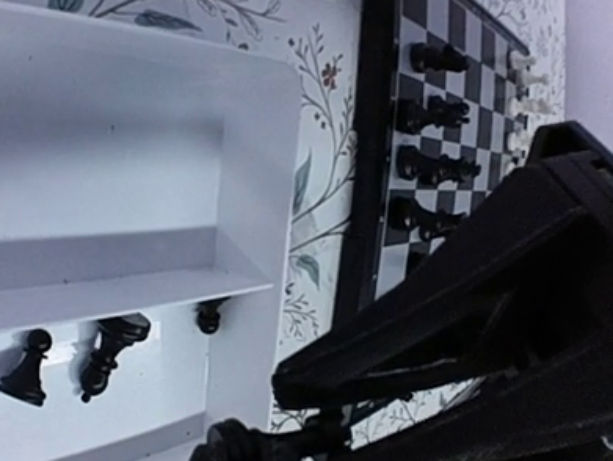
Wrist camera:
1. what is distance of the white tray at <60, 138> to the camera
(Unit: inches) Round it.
The camera sees the white tray at <60, 138> at a depth of 6in.
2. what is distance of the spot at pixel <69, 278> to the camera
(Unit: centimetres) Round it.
The camera is separated from the spot at pixel <69, 278> by 16cm.
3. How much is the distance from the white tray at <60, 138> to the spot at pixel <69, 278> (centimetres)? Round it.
In the real scene, the white tray at <60, 138> and the spot at pixel <69, 278> are separated by 5cm, point to point.
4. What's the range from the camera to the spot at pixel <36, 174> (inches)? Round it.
The camera sees the spot at pixel <36, 174> at a depth of 6in.
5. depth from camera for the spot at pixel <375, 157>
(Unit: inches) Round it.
Seen from the camera, the spot at pixel <375, 157> lies at a depth of 11in.
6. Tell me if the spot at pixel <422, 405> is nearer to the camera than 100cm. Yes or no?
Yes
